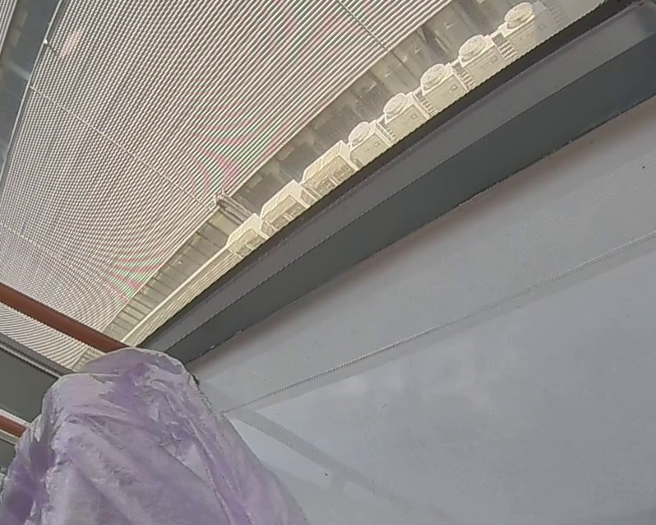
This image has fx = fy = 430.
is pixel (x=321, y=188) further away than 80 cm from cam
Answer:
nope
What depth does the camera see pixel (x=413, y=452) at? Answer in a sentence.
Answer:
It's 30.2 cm away.
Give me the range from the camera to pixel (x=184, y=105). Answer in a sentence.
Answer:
Its depth is about 51.0 cm.
